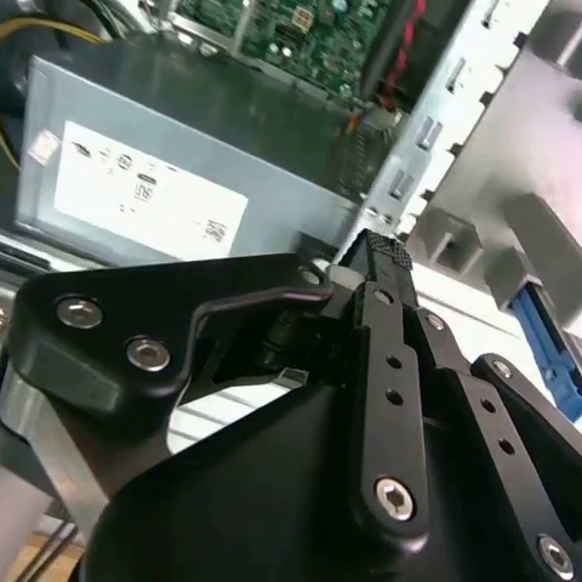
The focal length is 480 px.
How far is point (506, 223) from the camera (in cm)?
37.1
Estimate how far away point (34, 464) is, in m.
0.08
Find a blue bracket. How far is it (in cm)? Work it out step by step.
Location: (557, 366)
Endpoints: (536, 362), (564, 349)
Span in pixels = sqrt((564 - 536)**2 + (362 - 349)**2) = 31 px
Actual span ~ 1.9 cm
Depth = focal length * actual span / span in pixels = 480 * 1.9 / 31 = 29.4 cm
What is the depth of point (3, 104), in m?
0.33
